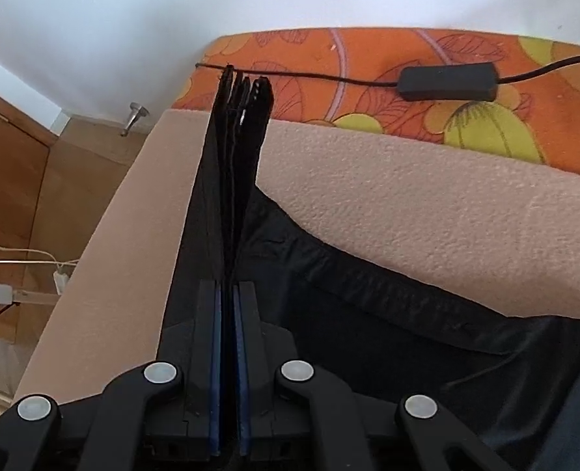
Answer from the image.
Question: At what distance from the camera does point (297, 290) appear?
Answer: 0.226m.

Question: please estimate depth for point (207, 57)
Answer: 0.387m.

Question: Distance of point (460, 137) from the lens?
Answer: 0.214m.

